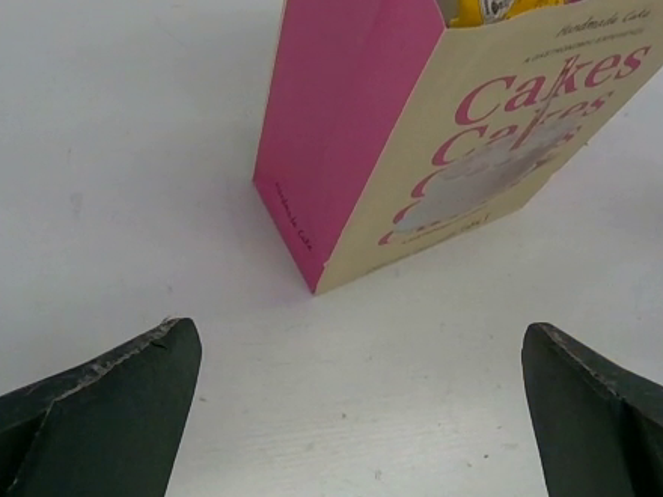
Would the gripper still be short of the bag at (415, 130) after advancing 20 cm in the direction it points? Nope.
Is the bag positioned to the left or right of the gripper in this frame? Right.
